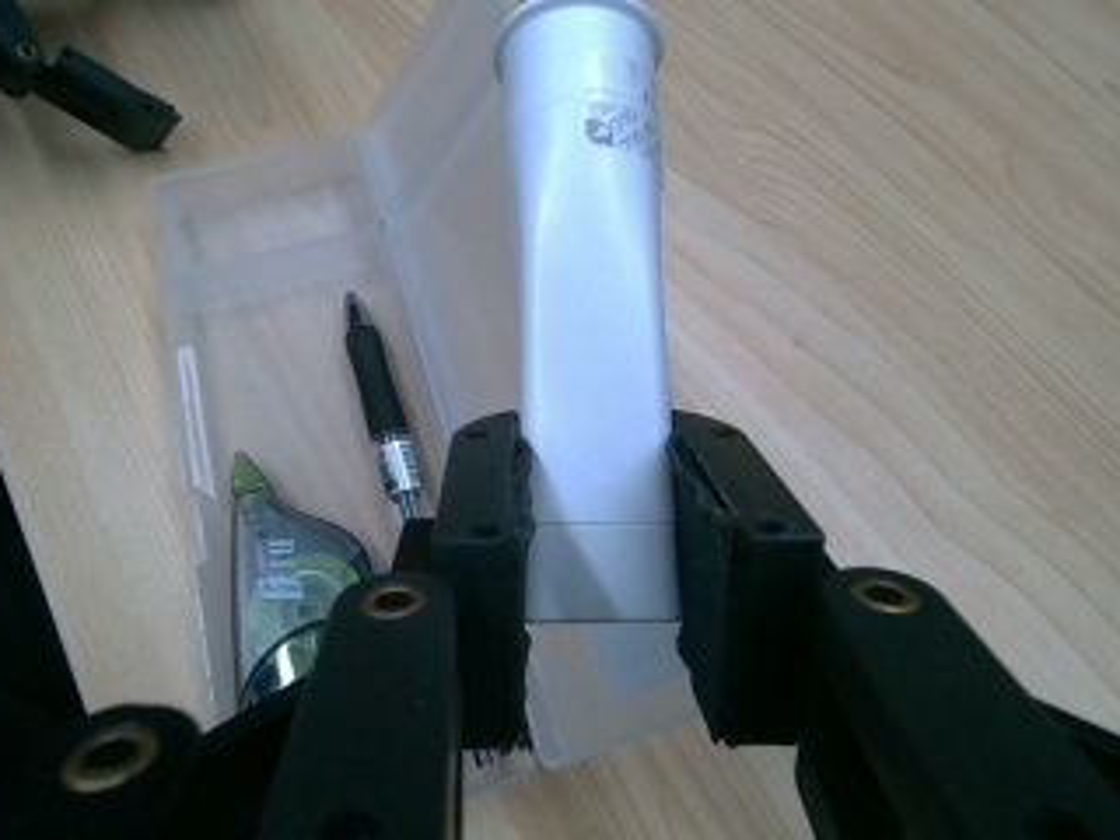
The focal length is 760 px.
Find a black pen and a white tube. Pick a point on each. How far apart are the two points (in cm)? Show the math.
Black pen: at (386, 425), depth ≈ 22.4 cm
White tube: at (575, 43), depth ≈ 12.0 cm
Gap across the image ≈ 7.8 cm
Depth gap = 22.4 − 12.0 = 10.4 cm
Distance = √(gap across the image² + depth gap²) = √(7.8² + 10.4²) = 13.0 cm
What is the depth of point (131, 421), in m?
0.235
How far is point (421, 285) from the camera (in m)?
0.256
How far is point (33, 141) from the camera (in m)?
0.283
